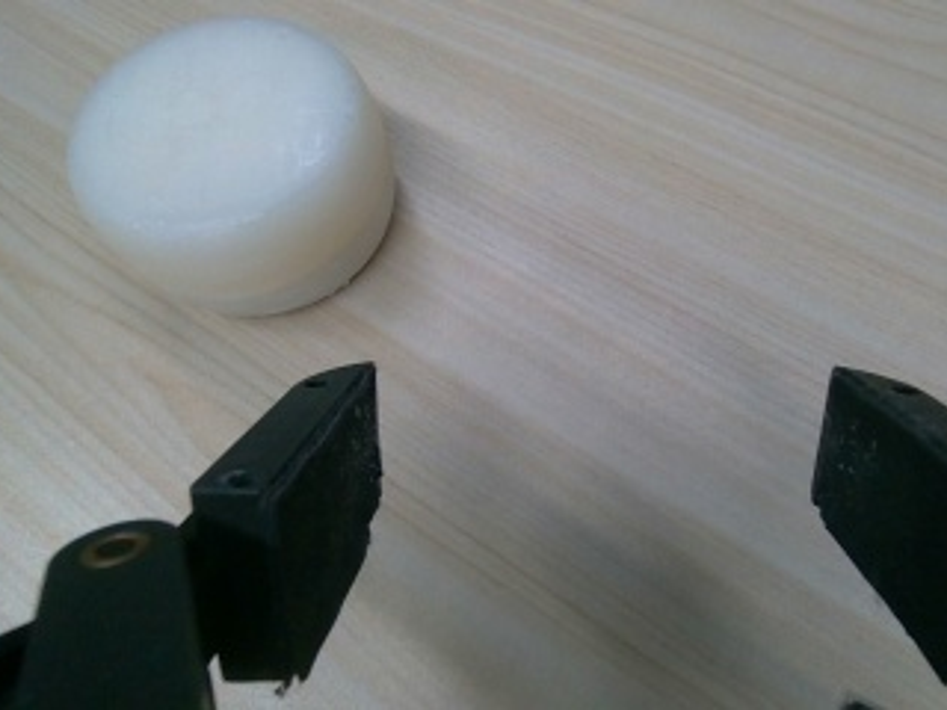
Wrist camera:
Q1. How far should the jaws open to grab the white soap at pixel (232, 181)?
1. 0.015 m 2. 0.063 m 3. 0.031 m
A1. 2

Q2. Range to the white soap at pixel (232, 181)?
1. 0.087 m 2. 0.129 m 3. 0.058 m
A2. 2

